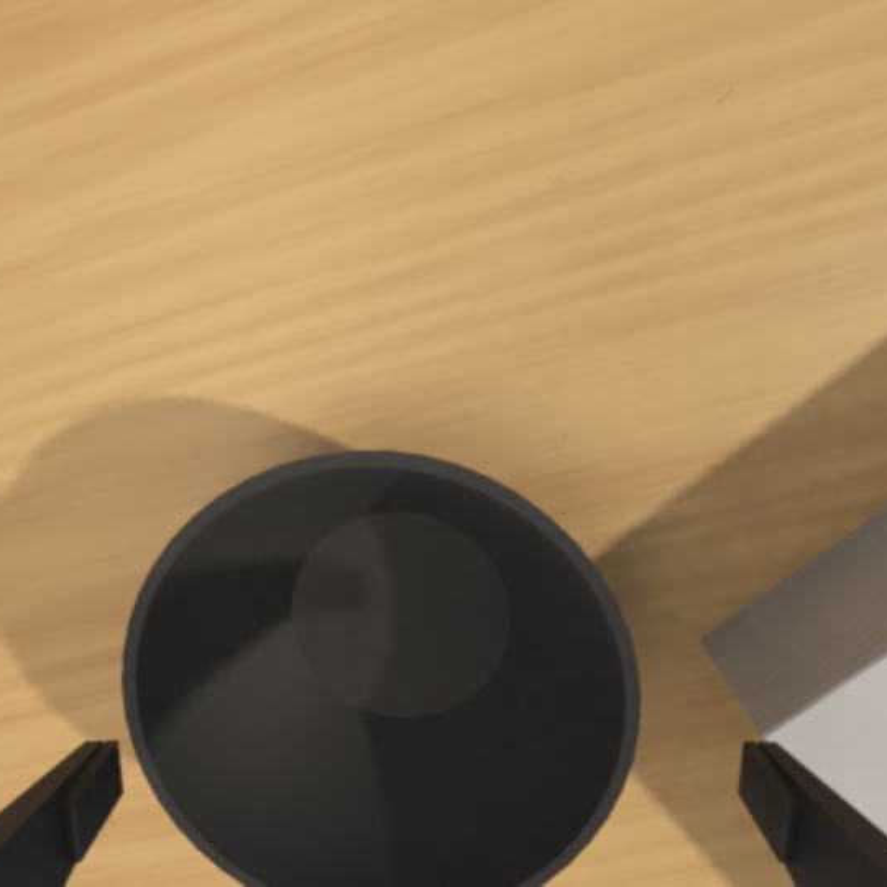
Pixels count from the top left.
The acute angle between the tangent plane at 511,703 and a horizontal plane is 55°.
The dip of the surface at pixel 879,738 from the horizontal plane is 0°.
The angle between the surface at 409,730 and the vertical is 38°.
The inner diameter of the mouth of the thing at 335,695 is 9.5cm.
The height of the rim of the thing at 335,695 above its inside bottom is 4.0cm.
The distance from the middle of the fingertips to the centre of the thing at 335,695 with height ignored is 1.3cm.
